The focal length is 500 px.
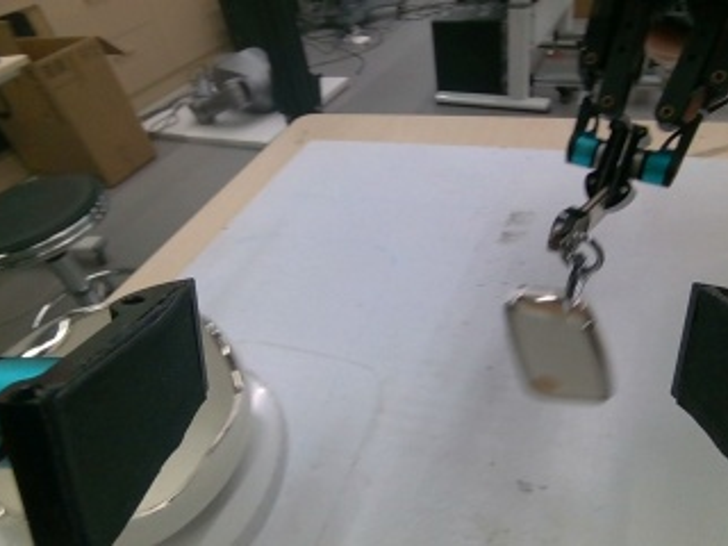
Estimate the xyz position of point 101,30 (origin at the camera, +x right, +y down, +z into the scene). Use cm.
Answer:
(-124.1, -114.9, 238.9)

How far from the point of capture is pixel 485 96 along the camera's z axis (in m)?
2.34

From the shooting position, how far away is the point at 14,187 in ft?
3.90

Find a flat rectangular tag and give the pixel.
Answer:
[553,351]

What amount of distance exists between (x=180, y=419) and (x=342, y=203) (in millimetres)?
458

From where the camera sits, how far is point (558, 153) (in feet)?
1.73

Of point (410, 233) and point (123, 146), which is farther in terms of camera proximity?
point (123, 146)

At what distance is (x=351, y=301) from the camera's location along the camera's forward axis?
16.19 inches

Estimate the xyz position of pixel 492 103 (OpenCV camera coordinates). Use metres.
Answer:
(0.608, -0.799, 2.295)

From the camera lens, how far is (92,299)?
1376mm

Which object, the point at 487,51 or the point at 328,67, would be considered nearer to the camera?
the point at 487,51

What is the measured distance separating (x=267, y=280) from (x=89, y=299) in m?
1.12

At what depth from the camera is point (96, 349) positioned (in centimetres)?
6.5

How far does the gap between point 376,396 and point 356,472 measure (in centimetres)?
5.4

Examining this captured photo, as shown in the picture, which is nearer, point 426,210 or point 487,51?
point 426,210

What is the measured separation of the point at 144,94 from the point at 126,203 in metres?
0.89

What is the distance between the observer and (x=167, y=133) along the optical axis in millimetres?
2473

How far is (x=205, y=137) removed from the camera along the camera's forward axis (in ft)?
7.75
